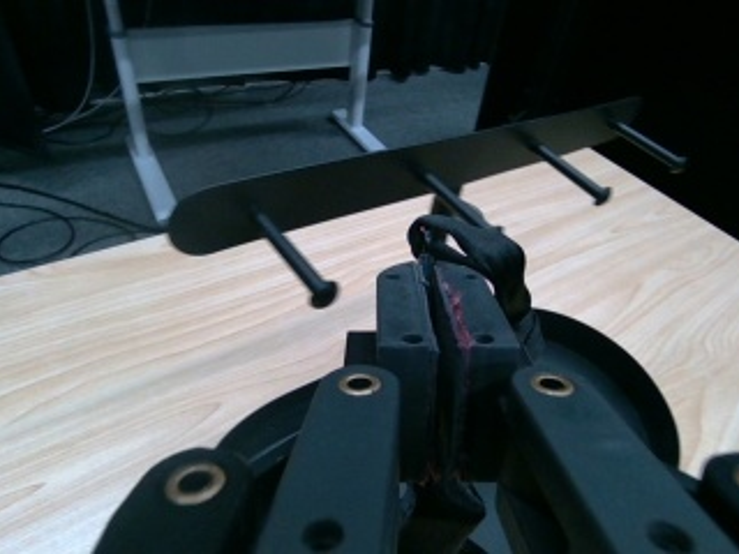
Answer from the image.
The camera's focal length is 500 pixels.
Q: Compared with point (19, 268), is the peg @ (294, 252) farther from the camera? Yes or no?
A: no
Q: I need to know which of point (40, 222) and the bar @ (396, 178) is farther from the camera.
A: point (40, 222)
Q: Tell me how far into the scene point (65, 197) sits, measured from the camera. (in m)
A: 1.426 m
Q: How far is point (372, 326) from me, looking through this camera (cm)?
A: 37.3 cm
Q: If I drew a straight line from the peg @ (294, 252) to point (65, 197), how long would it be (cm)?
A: 155.2 cm
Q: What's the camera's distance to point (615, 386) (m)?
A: 0.351 m
